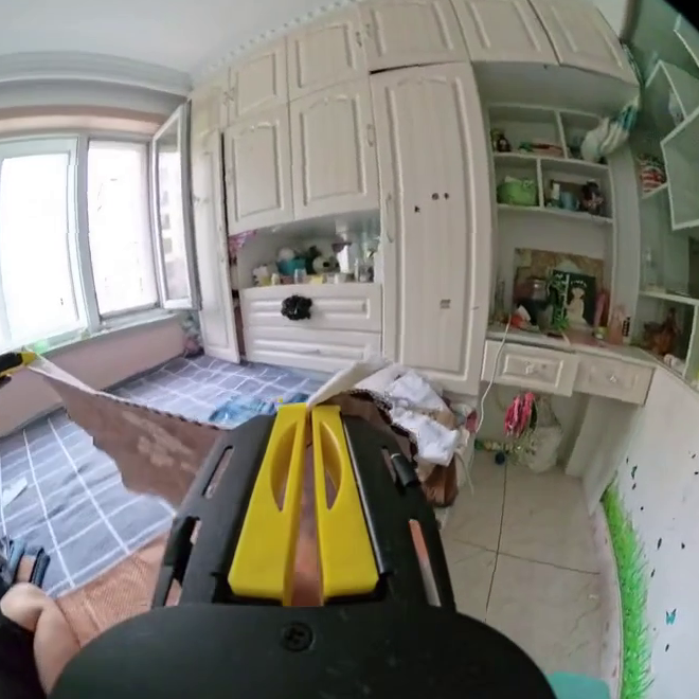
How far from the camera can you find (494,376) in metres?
1.40

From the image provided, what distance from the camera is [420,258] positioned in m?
1.46

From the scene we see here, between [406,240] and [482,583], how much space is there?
164.2cm

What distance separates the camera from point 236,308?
2043 millimetres

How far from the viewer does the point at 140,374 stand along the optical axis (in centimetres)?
195.7

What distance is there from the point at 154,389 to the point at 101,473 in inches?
38.24

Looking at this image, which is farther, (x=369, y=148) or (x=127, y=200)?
(x=127, y=200)

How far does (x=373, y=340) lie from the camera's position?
5.472 feet

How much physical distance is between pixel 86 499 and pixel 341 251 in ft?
6.20

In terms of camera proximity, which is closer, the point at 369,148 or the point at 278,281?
the point at 369,148

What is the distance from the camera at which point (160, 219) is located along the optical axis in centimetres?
212.1

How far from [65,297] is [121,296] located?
1.629 ft

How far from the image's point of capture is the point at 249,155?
5.579ft

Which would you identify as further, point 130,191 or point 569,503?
point 130,191

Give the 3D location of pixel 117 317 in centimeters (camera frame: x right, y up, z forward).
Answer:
(-187.6, 35.5, 199.1)

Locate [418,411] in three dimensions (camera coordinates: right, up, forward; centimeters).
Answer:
(29.3, -25.0, 121.1)

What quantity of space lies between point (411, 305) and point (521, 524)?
132.0 centimetres

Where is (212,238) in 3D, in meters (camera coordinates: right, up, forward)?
(-0.931, 0.811, 1.910)

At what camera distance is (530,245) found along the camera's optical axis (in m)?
1.66

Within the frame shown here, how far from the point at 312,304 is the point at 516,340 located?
113.6 centimetres

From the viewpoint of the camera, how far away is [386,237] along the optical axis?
1.50m
